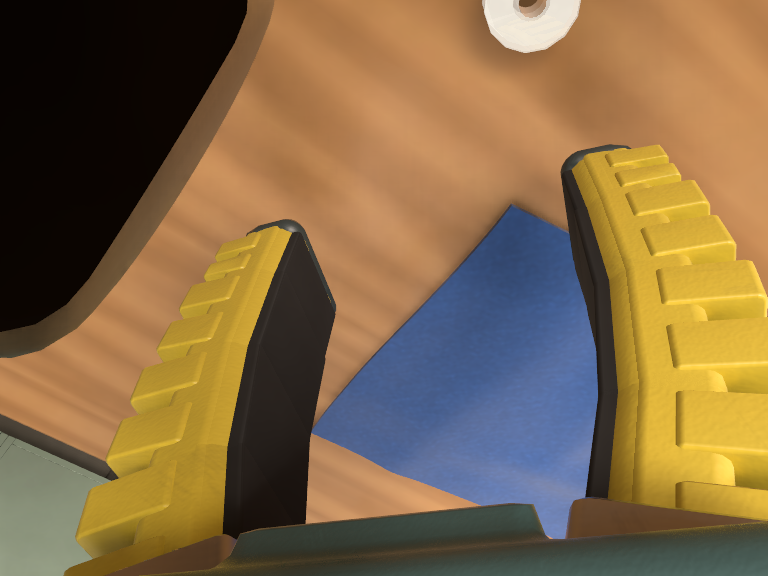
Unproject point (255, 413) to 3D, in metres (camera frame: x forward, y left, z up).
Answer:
(0.095, 0.020, -0.020)

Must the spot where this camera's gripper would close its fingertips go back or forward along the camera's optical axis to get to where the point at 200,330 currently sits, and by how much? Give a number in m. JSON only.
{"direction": "back", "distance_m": 0.029}

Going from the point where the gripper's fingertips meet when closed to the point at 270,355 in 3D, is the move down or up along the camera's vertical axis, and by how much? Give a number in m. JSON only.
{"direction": "down", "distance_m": 0.021}

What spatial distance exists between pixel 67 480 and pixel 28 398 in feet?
4.255

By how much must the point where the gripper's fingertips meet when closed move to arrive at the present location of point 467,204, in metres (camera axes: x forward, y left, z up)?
(0.032, -0.011, 0.015)

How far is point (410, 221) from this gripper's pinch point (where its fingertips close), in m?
0.038

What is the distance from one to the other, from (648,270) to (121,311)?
174mm

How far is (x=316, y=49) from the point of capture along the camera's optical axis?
15.1 centimetres

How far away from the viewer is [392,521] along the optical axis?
59mm

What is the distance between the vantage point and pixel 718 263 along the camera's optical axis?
0.084 meters

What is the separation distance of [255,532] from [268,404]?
0.039 meters

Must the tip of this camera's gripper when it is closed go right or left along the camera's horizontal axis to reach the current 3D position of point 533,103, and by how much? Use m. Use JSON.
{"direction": "right", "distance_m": 0.026}

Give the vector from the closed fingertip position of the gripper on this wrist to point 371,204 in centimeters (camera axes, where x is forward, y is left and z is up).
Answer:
(3.4, 1.6, 1.6)

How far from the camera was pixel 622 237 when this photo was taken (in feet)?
0.318

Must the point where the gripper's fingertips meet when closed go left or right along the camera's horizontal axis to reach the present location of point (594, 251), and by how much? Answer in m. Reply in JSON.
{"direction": "right", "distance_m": 0.022}

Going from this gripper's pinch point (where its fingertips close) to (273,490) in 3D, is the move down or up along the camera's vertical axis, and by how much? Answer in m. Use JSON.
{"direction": "down", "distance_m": 0.040}

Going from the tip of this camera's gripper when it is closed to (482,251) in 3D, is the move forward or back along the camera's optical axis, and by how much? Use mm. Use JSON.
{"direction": "forward", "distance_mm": 38}

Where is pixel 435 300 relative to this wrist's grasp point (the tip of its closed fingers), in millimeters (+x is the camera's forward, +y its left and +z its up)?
(50, -4, -12)

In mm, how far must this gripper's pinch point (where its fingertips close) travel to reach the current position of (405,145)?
38

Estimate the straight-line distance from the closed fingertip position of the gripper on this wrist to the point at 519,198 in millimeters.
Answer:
42
